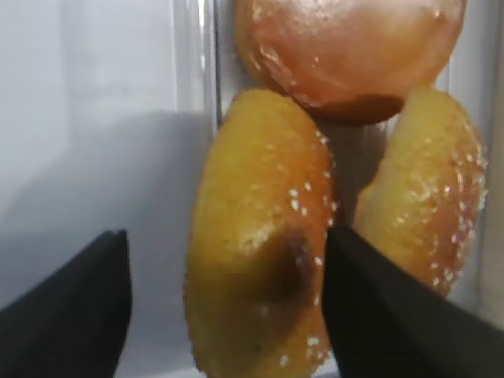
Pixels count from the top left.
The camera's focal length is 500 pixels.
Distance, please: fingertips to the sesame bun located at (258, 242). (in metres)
about 0.012m
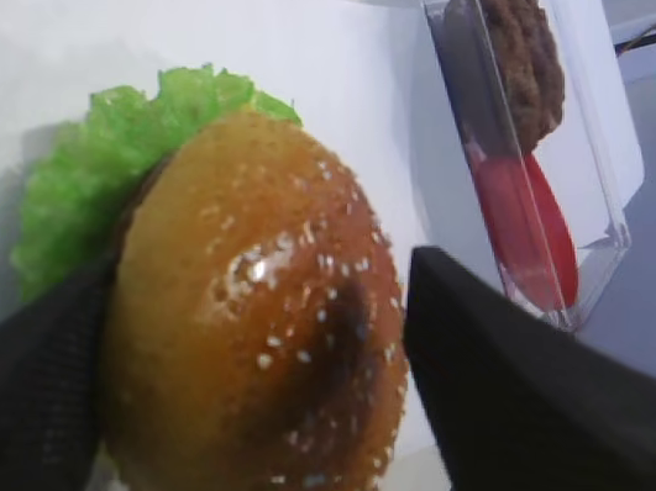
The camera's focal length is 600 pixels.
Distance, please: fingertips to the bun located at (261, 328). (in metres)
about 0.024m
